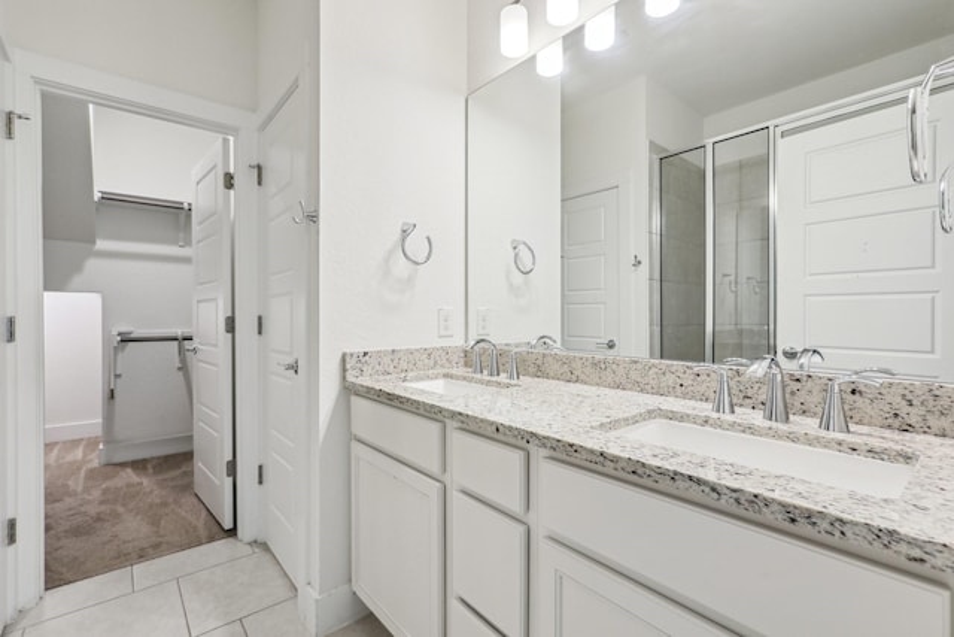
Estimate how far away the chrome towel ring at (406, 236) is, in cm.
176.4
